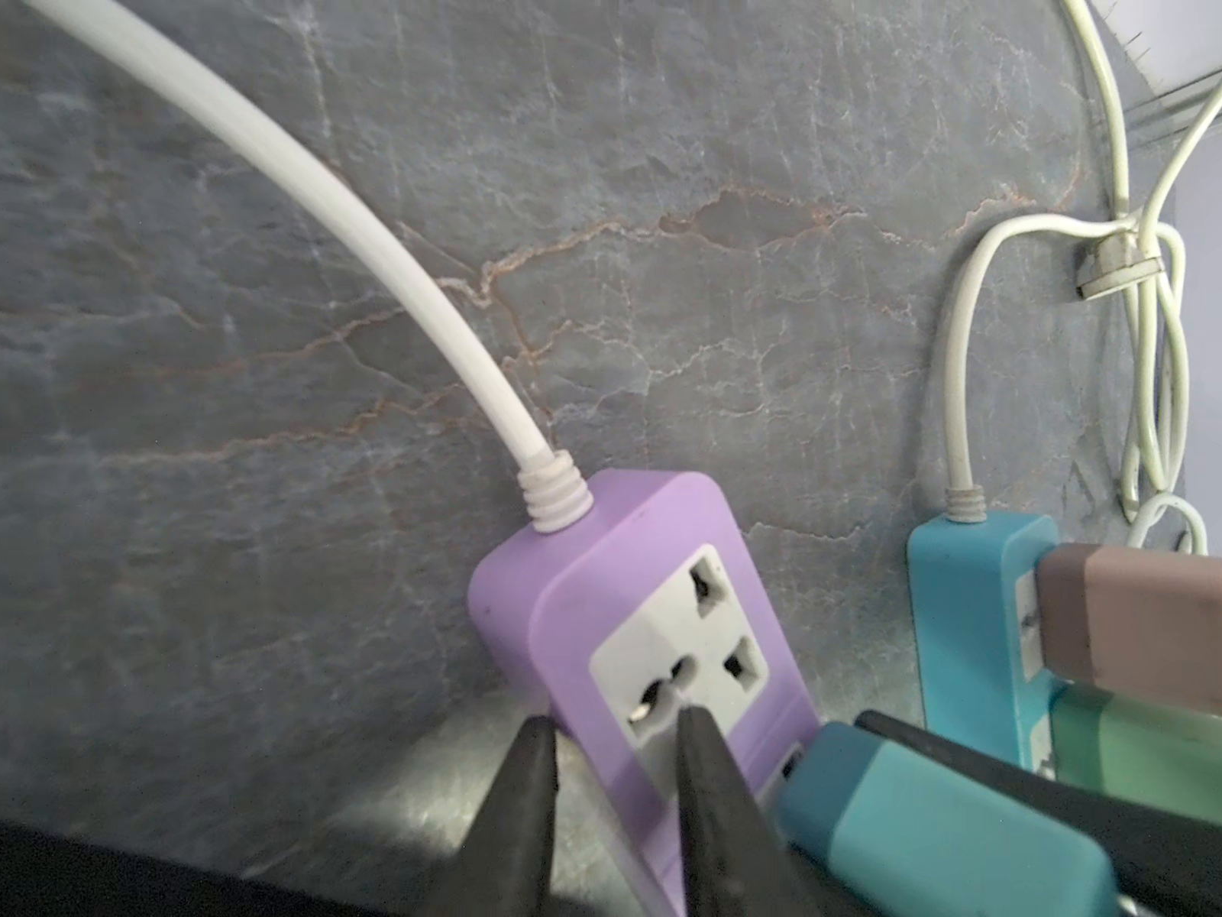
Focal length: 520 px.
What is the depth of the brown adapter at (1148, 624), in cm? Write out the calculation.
Actual size ≈ 4.4 cm
Edges: (1140, 698), (1157, 551)
Apparent size = √((1157 − 1140)² + (698 − 551)²) = 148 px
Distance from the camera = focal length × actual size ÷ apparent size = 520 × 4.4 ÷ 148 = 15.5 cm
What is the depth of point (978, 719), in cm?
18.2
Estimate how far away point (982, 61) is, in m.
0.243
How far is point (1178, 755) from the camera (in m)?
0.157
